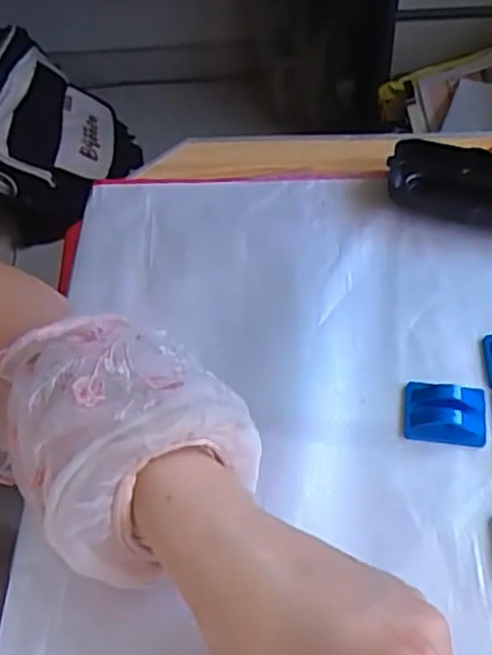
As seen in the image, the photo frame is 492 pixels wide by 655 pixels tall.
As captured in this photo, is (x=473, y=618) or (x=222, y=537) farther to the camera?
(x=473, y=618)

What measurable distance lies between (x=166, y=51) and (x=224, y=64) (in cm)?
14.1

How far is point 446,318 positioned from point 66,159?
1.17m

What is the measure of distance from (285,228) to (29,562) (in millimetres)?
251

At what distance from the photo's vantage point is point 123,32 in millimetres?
1612

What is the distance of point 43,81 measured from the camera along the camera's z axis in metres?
1.50

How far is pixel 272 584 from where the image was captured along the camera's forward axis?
0.26m

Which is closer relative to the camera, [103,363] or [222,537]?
[222,537]

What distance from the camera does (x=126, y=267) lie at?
47.3cm

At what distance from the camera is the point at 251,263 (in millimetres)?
458

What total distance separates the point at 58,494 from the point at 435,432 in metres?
0.20

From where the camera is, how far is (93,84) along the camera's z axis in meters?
1.79

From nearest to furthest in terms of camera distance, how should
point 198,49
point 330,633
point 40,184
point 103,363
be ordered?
point 330,633 < point 103,363 < point 40,184 < point 198,49

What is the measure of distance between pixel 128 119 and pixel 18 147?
416 millimetres

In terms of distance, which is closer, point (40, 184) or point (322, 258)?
point (322, 258)

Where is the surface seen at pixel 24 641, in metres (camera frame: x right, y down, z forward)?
(-0.104, 0.147, 0.345)

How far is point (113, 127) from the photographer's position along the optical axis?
5.126ft

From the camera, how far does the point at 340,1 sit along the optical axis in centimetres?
133.0

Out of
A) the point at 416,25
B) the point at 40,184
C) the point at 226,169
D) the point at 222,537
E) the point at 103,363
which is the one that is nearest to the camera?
the point at 222,537

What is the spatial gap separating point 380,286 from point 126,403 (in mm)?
205

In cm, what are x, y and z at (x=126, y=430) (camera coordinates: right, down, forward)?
(-4.7, 4.1, 28.7)

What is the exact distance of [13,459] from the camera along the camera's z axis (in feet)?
1.19

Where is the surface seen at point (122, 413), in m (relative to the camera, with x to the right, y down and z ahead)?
(-0.050, 0.034, 0.290)
